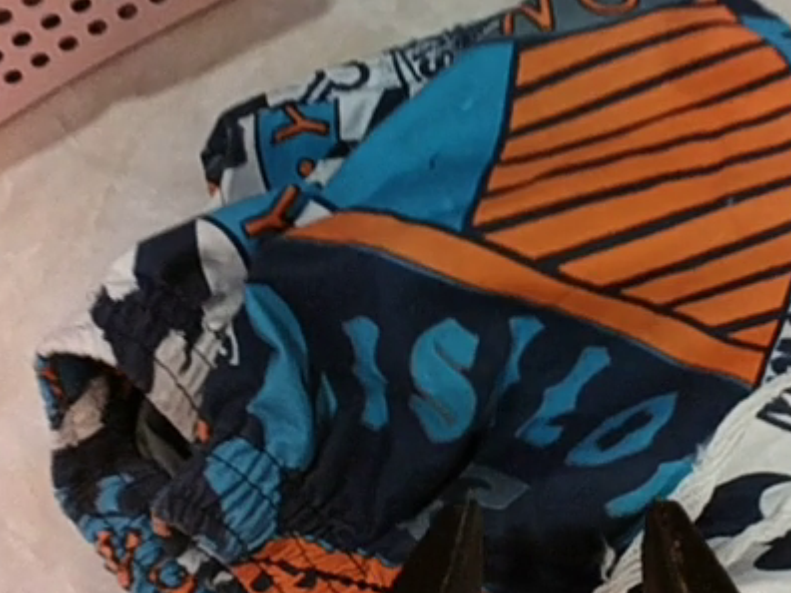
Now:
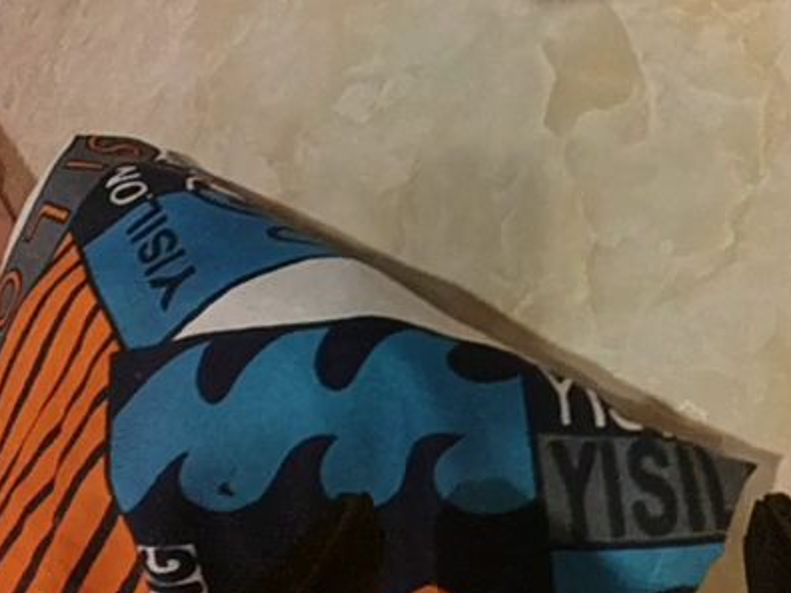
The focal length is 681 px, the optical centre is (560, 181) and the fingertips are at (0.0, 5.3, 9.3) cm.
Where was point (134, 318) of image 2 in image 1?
out of view
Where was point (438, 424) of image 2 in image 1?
out of view
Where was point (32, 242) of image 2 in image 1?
out of view
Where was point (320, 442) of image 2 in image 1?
out of view
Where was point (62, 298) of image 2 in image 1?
[728, 41]
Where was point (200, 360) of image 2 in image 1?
out of view
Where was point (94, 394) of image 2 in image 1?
out of view
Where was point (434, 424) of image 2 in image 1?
out of view
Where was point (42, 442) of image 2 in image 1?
[687, 135]
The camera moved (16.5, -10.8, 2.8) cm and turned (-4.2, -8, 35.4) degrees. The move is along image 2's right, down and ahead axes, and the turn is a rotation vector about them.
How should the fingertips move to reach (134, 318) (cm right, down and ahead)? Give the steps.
In image 1: out of view, so can't triangulate
Estimated depth ≈ 13.3 cm
Right of the camera ≈ -9.7 cm
Down from the camera ≈ 3.1 cm
Offset = (right, down, depth) - fingertips = (-9.7, 3.1, 13.3) - (0.0, 5.3, 9.3) = (-9.7, -2.2, 4.0) cm
Would the fingertips close on that exact spot? no
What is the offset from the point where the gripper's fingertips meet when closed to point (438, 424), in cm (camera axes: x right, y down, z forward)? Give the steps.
In image 1: out of view, so can't triangulate
Estimated depth ≈ 11.8 cm
Right of the camera ≈ -2.2 cm
Down from the camera ≈ 4.4 cm
Offset = (right, down, depth) - fingertips = (-2.2, 4.4, 11.8) - (0.0, 5.3, 9.3) = (-2.2, -0.9, 2.5) cm
Would the fingertips close on that exact spot? no
